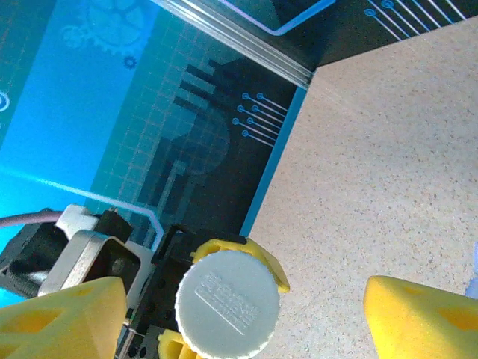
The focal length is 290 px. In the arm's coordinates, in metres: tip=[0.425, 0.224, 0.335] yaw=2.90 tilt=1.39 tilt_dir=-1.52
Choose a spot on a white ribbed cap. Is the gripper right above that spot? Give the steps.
White ribbed cap: at (226, 307)
Spot straight below the gripper: right of the picture
Error right in the picture ≈ -0.028 m
Error up in the picture ≈ 0.005 m
Picture right, in the arm's axes = (cos(yaw), sin(yaw)) = (cos(2.90), sin(2.90)) = (-0.971, 0.239)
Picture up, in the arm's axes = (-sin(yaw), cos(yaw)) = (-0.239, -0.971)
Move = error right · picture right + error up · picture up = -0.028 · (-0.971, 0.239) + 0.005 · (-0.239, -0.971) = (0.026, -0.012) m
Target = tip + move = (0.425, 0.224) + (0.026, -0.012) = (0.451, 0.212) m
Length of the move = √(0.026² + (-0.012)²) = 0.029 m
Lined up (within 0.02 m)? 0.029 ≥ 0.02, so no
